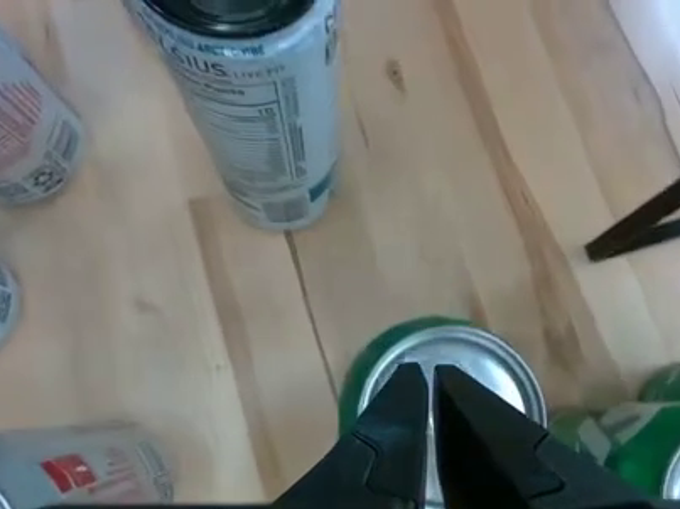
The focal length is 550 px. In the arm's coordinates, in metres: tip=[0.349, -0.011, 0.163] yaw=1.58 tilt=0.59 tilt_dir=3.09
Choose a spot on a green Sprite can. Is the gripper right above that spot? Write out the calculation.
Green Sprite can: pixel (434, 339)
Going straight down, the gripper lands at: (395, 411)
Gap right in the image ≈ 0.004 m
Gap up in the image ≈ 0.017 m
Image right, in the arm's axes = (cos(yaw), sin(yaw)) = (cos(1.58), sin(1.58)) = (-0.009, 1.000)
Image up, in the arm's axes = (-sin(yaw), cos(yaw)) = (-1.000, -0.009)
Move = gap right × image right + gap up × image up = 0.004 × (-0.009, 1.000) + 0.017 × (-1.000, -0.009) = (-0.017, 0.004) m
Target = tip + move = (0.349, -0.011) + (-0.017, 0.004) = (0.332, -0.007) m
Length of the move = √((-0.017)² + 0.004²) = 0.017 m
Lined up (within 0.02 m)? 0.017 < 0.02, so yes
